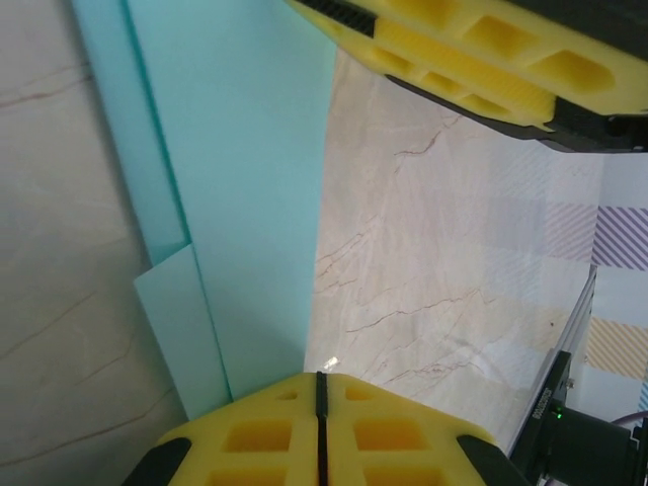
i need the depth for the spot at pixel (356, 26)
Round it. -> That's 7 cm.
Please tell me the depth of the spot at pixel (409, 269) as seen from the camera. Round it. -> Roughly 13 cm from the viewpoint.
How big is the depth gap between the spot at pixel (503, 282) and the spot at pixel (293, 380)? Round it. -> I'd say 13 cm.
How far away does the spot at pixel (322, 188) sit from the point where this was shot? Round it. -> Depth: 9 cm.
How far is the spot at pixel (322, 188) to the spot at pixel (409, 269)? Round it. -> My estimate is 5 cm.
Check whether the distance from the camera to the spot at pixel (93, 401) exceeds 2.6 cm. Yes or no? -> Yes.
Need depth of the spot at pixel (362, 419) from the camera. Round it. -> 7 cm from the camera.
Can you measure the spot at pixel (93, 401) to the spot at pixel (362, 419)? Round it. -> They're about 4 cm apart.
